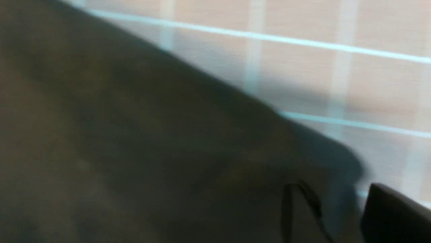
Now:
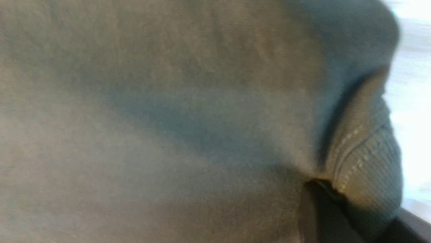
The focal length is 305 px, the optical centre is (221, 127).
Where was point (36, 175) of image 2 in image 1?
out of view
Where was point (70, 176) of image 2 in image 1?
out of view
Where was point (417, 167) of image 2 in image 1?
out of view
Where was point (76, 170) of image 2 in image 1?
out of view
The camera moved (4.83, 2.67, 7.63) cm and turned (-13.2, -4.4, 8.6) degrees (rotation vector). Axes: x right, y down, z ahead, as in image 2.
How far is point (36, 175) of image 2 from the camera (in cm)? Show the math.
Match in image 1: out of view, so can't triangulate
Estimated depth ≈ 13.0 cm
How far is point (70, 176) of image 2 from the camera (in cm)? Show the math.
Match in image 1: out of view, so can't triangulate
Estimated depth ≈ 12.9 cm
